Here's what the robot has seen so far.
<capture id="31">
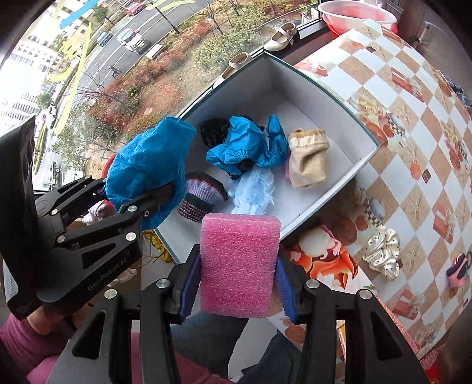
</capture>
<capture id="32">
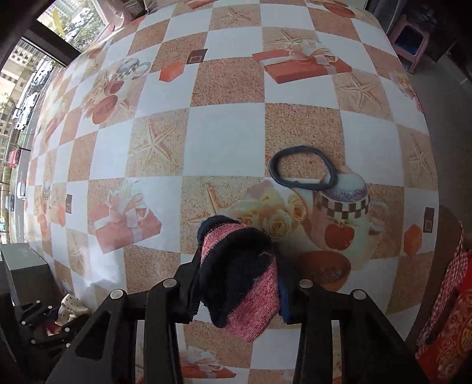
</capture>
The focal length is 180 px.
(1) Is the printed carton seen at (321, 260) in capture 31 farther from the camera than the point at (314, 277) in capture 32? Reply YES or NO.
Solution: YES.
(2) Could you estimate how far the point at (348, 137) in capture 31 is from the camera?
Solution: Approximately 208 millimetres.
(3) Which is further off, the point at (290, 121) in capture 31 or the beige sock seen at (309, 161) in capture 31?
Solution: The point at (290, 121) in capture 31.
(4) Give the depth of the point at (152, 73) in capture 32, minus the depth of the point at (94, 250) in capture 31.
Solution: 72 millimetres.
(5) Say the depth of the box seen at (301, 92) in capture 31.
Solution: Approximately 220 millimetres.
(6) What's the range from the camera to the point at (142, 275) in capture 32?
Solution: Approximately 145 millimetres.
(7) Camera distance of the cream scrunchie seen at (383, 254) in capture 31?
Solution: Approximately 189 millimetres.
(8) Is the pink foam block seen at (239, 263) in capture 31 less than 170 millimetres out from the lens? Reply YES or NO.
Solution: YES.
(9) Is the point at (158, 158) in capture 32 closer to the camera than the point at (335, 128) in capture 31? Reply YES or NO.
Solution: YES.
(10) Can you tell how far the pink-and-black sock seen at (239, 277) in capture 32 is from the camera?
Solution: Approximately 82 millimetres.
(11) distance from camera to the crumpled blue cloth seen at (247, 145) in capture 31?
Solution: Approximately 222 millimetres.
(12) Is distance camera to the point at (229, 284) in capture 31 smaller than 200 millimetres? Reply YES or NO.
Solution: YES.
